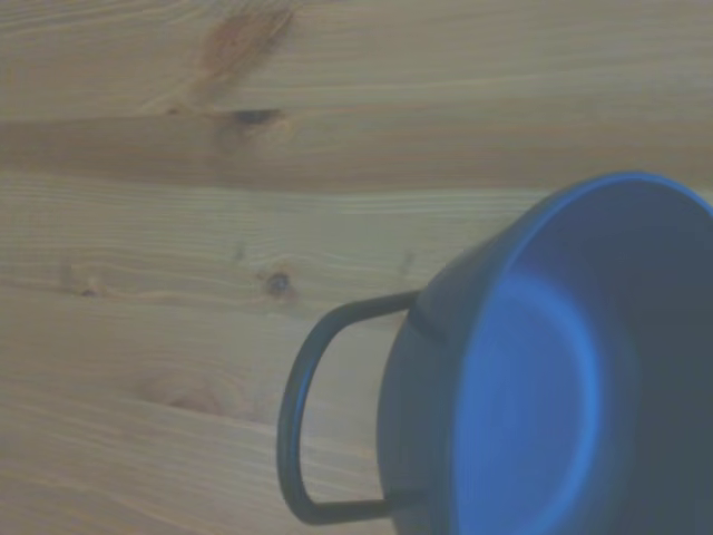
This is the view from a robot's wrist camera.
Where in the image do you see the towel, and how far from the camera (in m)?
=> No towel in view
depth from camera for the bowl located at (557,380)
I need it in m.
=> 0.228 m
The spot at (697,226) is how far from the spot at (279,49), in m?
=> 0.203 m
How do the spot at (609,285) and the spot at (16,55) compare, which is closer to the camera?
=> The spot at (609,285)
